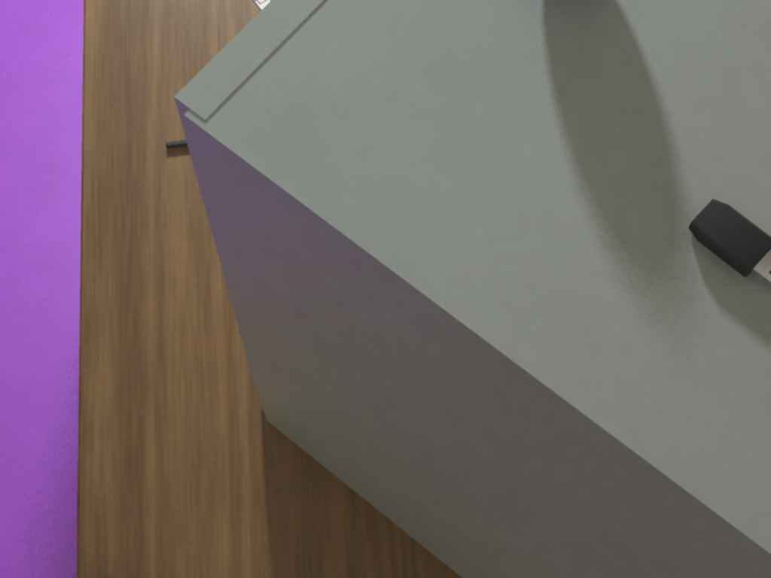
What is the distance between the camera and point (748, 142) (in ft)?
1.865

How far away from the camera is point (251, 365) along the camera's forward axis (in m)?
0.864

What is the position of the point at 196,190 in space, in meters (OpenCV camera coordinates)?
(-0.132, -0.069, 1.008)

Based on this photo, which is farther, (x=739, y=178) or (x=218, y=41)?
(x=218, y=41)

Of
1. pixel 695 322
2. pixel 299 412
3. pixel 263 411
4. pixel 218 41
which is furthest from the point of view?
pixel 218 41

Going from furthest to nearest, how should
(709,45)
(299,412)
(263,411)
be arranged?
(263,411) → (299,412) → (709,45)

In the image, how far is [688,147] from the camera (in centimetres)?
56.8

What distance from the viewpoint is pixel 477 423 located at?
624 mm

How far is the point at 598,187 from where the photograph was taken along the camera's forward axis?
56.1cm

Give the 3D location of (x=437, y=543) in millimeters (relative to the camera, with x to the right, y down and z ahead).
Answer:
(31, 155, 874)

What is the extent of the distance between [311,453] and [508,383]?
0.387 meters

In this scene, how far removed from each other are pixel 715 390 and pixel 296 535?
43.9 centimetres

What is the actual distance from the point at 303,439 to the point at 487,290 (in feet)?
1.268

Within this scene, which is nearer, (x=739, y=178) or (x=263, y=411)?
(x=739, y=178)

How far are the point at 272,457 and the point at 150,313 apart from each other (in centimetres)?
13.3

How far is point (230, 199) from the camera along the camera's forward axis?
24.42 inches

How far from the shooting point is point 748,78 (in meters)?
0.580

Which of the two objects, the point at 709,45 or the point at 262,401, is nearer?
the point at 709,45

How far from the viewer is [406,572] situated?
2.960 ft

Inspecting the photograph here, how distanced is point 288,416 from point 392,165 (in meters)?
0.349

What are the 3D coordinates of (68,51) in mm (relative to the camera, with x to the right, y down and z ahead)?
(-444, -333, 2018)

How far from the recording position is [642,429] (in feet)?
1.715

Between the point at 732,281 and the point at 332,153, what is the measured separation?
162 millimetres
